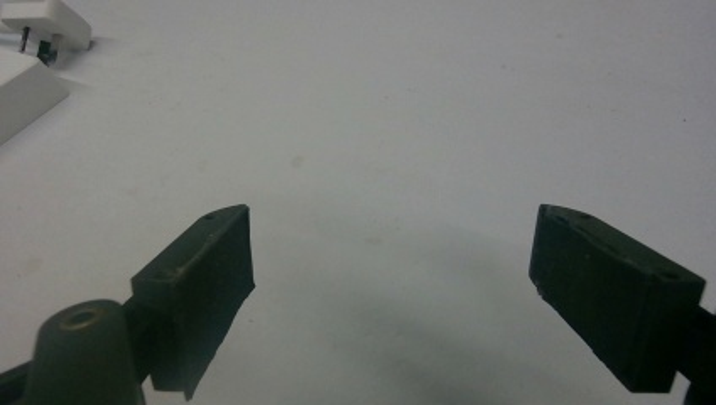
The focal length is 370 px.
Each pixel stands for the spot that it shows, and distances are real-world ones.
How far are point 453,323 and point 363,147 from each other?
94 mm

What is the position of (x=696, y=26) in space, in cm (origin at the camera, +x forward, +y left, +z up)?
(23.0, -21.3, 11.1)

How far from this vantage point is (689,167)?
165 mm

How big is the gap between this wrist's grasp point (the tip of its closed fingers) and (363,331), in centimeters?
4.3

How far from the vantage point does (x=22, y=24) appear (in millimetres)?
228

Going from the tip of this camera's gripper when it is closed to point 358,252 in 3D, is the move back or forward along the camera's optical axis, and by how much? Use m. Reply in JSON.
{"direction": "forward", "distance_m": 0.036}

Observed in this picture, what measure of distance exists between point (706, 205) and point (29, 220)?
0.30 metres

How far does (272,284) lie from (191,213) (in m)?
0.06

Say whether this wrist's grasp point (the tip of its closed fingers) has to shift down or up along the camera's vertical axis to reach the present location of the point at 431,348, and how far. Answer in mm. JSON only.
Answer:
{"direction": "down", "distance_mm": 43}

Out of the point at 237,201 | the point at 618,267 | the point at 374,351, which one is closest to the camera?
the point at 618,267

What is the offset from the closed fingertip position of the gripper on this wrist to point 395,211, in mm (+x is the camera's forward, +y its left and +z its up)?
(47, -8, 2)

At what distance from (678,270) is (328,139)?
0.15m

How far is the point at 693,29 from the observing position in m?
0.23

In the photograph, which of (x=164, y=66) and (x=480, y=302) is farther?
(x=164, y=66)

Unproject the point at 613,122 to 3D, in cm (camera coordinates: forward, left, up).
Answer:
(18.5, -13.0, 4.1)

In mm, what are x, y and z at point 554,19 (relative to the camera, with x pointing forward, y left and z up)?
(246, -133, 123)

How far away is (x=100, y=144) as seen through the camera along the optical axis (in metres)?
0.20

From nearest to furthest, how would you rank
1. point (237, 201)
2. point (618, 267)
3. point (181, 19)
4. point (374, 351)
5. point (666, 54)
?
point (618, 267) < point (374, 351) < point (237, 201) < point (666, 54) < point (181, 19)

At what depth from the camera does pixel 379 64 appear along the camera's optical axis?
0.23m

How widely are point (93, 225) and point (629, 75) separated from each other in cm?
28.8

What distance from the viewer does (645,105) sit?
191 mm

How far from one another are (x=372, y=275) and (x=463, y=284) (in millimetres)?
34

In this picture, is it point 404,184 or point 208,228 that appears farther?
point 404,184

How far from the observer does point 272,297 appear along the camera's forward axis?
0.457 feet

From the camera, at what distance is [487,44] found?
233 millimetres

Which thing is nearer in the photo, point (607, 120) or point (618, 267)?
point (618, 267)

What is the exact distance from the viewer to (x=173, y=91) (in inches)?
8.81
